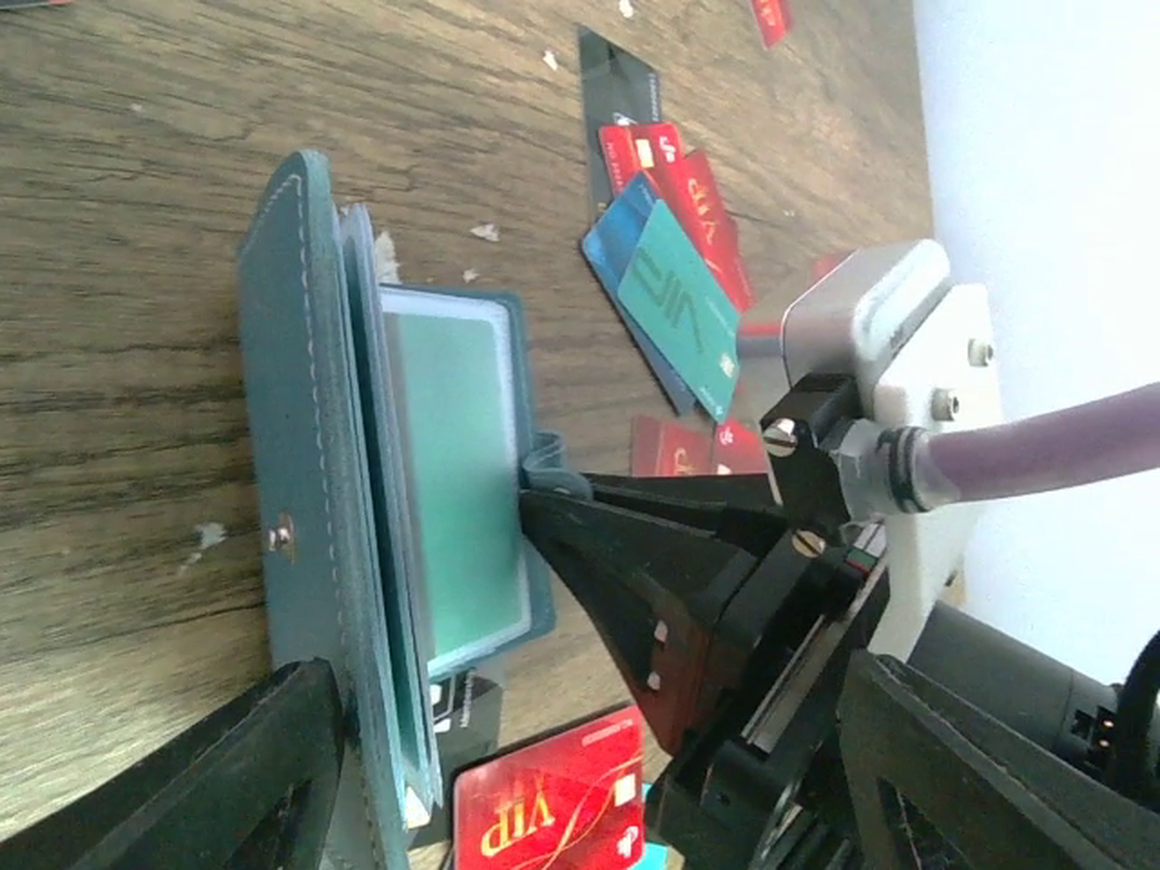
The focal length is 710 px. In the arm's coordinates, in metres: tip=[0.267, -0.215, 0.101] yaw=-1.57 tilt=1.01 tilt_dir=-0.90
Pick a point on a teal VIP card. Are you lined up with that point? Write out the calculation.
Teal VIP card: pixel (671, 290)
Spot straight below the gripper: (258, 636)
Error right in the picture ≈ 0.160 m
Error up in the picture ≈ 0.117 m
Picture right, in the arm's axes = (cos(yaw), sin(yaw)) = (cos(-1.57), sin(-1.57)) = (0.001, -1.000)
Picture up, in the arm's axes = (-sin(yaw), cos(yaw)) = (1.000, 0.001)
Move = error right × picture right + error up × picture up = 0.160 × (0.001, -1.000) + 0.117 × (1.000, 0.001) = (0.117, -0.160) m
Goal = tip + move = (0.267, -0.215) + (0.117, -0.160) = (0.384, -0.375) m
Distance to move = √(0.117² + (-0.160)²) = 0.198 m
Lined up (within 0.02 m)? 0.198 ≥ 0.02, so no
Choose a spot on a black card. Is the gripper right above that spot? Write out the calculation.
Black card: pixel (618, 82)
Spot straight below the gripper: (258, 636)
Error right in the picture ≈ 0.129 m
Error up in the picture ≈ 0.193 m
Picture right, in the arm's axes = (cos(yaw), sin(yaw)) = (cos(-1.57), sin(-1.57)) = (0.001, -1.000)
Picture up, in the arm's axes = (-sin(yaw), cos(yaw)) = (1.000, 0.001)
Move = error right × picture right + error up × picture up = 0.129 × (0.001, -1.000) + 0.193 × (1.000, 0.001) = (0.193, -0.129) m
Goal = tip + move = (0.267, -0.215) + (0.193, -0.129) = (0.460, -0.344) m
Distance to move = √(0.193² + (-0.129)²) = 0.232 m
Lined up (within 0.02 m)? 0.232 ≥ 0.02, so no
